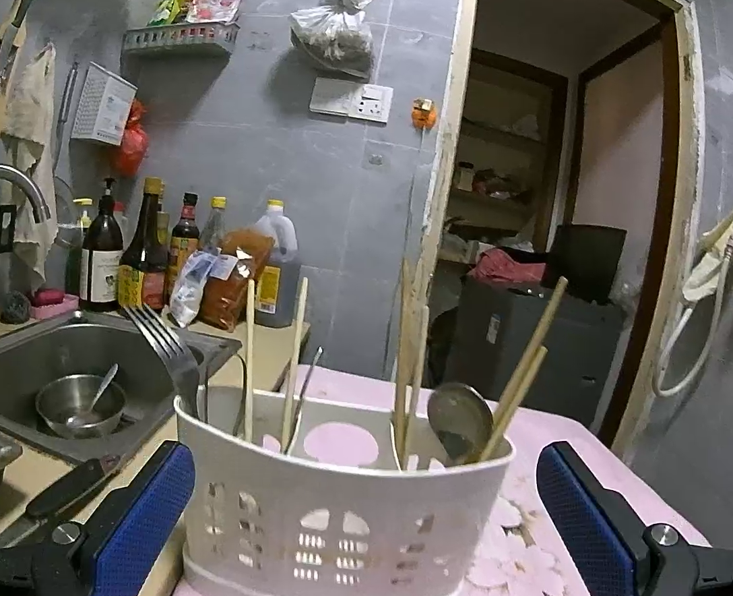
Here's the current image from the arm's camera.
Operator: Tell me the distance between the spot at x=110, y=561 and the spot at x=403, y=408.
A: 11.6 in B: 5.3 in C: 7.8 in
Robot: C: 7.8 in
Operator: Estimate the real-world distance between the spot at x=506, y=75 and the spot at x=138, y=511.
A: 144.0 in B: 65.0 in C: 96.8 in
Robot: C: 96.8 in
Operator: Find which of the spot at x=565, y=239 and the spot at x=413, y=585 lies farther from the camera.
A: the spot at x=565, y=239 B: the spot at x=413, y=585
Robot: A: the spot at x=565, y=239
Operator: In this image, is the spot at x=138, y=511 over 1 in away from the camera?
A: Yes B: No
Robot: A: Yes
Operator: Need depth of the spot at x=506, y=75 from the camera.
A: 51.6 in B: 118.5 in C: 179.5 in D: 78.2 in
Robot: D: 78.2 in
Operator: When you look at this picture and think about how far things are from the camera, which would you say is nearer, the spot at x=707, y=416 or the spot at x=110, y=561?
A: the spot at x=707, y=416 B: the spot at x=110, y=561
Robot: B: the spot at x=110, y=561
